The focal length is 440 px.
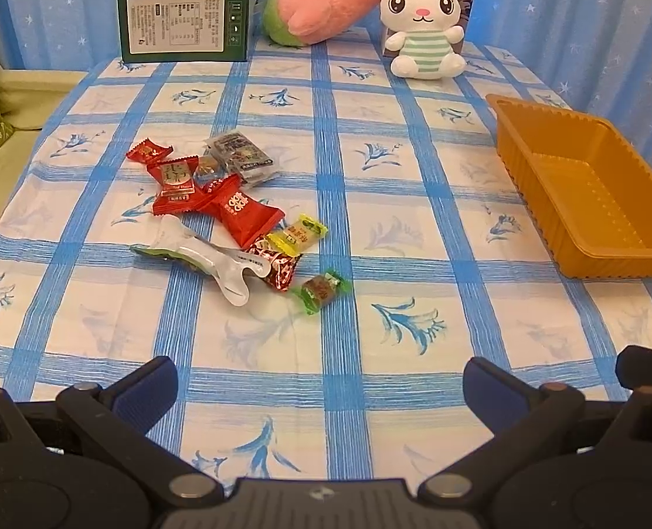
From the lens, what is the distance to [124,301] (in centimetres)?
31.9

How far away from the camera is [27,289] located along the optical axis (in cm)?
31.0

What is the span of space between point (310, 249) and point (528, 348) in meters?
0.204

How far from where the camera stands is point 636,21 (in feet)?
2.188

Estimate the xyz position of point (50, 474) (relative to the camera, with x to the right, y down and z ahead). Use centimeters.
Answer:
(-4.5, 3.4, 5.5)

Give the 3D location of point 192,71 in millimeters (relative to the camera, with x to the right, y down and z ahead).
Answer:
(-198, -287, 586)

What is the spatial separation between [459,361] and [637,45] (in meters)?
0.902

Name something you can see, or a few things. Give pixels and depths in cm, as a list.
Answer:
- table (367,382): 29.9 cm

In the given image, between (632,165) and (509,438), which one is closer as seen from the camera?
(509,438)

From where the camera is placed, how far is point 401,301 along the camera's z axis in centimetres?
35.2

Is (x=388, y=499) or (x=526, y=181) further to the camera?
(x=526, y=181)

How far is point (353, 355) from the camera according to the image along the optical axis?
12.33 inches

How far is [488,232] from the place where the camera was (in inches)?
16.54

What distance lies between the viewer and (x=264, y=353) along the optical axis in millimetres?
306

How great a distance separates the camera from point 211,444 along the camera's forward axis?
0.842ft

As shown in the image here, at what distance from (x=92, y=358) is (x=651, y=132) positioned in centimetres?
127.4

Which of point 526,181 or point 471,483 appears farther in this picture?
point 526,181

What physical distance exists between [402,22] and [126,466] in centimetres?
67.2
